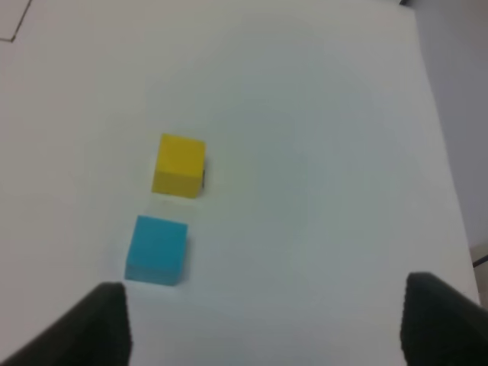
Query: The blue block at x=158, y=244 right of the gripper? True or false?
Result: False
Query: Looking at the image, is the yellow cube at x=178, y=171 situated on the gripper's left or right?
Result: left
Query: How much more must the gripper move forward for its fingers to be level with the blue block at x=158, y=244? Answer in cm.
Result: 21.1
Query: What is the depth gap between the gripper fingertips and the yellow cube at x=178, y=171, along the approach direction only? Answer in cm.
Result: 26.2
